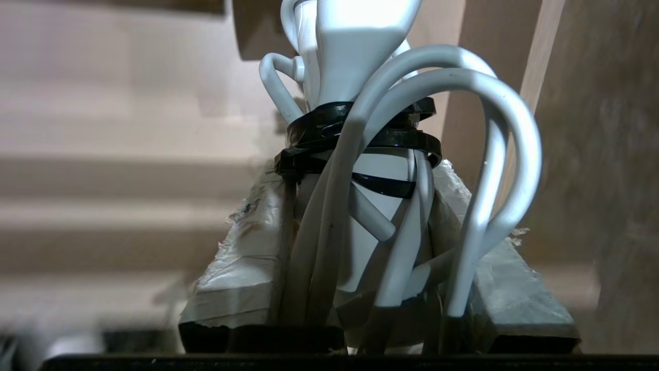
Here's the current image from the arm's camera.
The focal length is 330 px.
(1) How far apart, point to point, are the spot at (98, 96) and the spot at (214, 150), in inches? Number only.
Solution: 4.8
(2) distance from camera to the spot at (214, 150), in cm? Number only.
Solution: 35.9
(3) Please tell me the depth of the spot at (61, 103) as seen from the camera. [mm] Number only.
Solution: 325
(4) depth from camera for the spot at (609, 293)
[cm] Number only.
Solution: 30.9
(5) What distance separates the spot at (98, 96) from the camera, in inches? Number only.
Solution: 12.9
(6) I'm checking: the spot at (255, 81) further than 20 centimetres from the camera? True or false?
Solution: True.
